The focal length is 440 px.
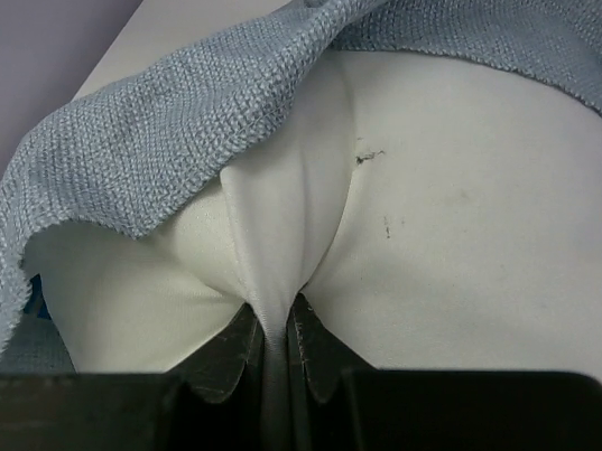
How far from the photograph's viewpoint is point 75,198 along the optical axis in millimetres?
134

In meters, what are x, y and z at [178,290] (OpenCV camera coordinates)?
(-0.042, 0.023, 0.146)

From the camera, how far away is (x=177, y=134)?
0.134 m

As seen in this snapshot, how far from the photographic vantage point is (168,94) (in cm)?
14.7

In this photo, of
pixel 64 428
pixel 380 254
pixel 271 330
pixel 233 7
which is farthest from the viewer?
pixel 233 7

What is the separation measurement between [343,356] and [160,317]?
83 mm

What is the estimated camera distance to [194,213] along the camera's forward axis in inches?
5.24

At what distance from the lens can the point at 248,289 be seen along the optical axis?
0.114 meters

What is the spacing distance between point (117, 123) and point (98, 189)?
24 mm

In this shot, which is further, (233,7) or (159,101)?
(233,7)

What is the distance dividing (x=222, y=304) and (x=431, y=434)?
12.1 centimetres

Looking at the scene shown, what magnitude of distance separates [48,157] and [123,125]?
0.026m

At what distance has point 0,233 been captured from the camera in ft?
0.435

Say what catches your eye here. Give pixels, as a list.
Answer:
- pillow (460, 231)
- pale blue-grey pillowcase (181, 107)

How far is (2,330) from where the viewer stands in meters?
0.129

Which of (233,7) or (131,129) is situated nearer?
(131,129)

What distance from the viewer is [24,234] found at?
130 millimetres

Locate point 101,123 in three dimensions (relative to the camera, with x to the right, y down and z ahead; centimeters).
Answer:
(-6.7, -3.4, 14.2)
